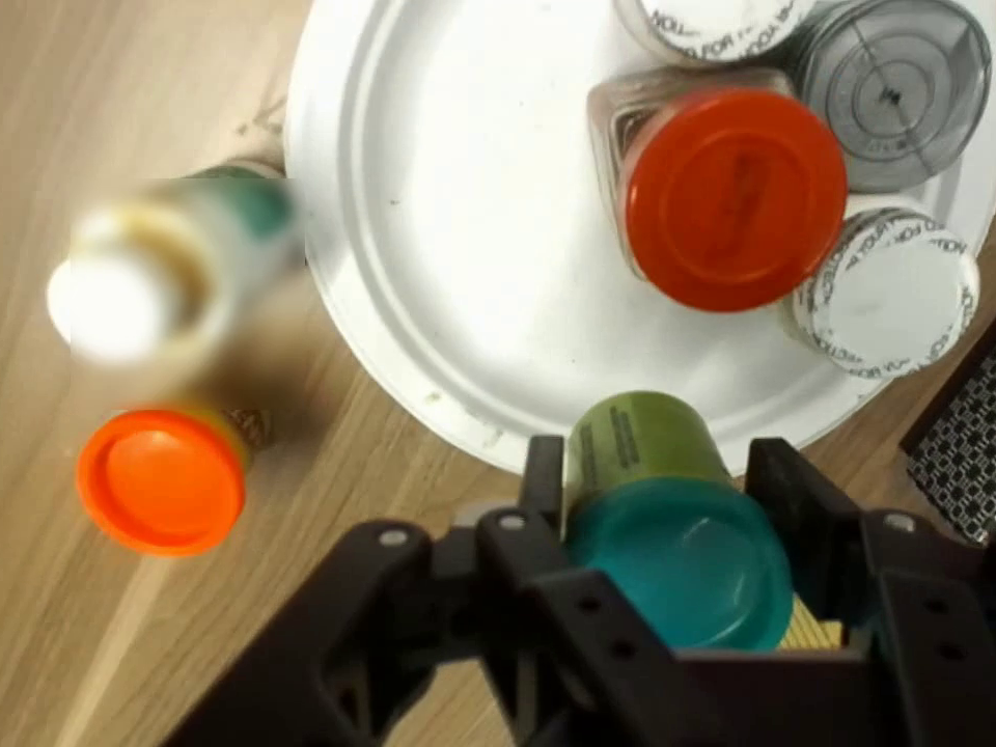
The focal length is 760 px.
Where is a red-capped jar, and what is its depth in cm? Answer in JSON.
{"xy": [736, 198], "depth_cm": 14.7}
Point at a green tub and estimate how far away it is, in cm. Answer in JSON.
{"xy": [684, 560], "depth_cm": 14.6}
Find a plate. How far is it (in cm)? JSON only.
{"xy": [476, 208], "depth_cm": 25.6}
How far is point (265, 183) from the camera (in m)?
0.235
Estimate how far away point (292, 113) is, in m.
0.227
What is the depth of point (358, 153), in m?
0.238
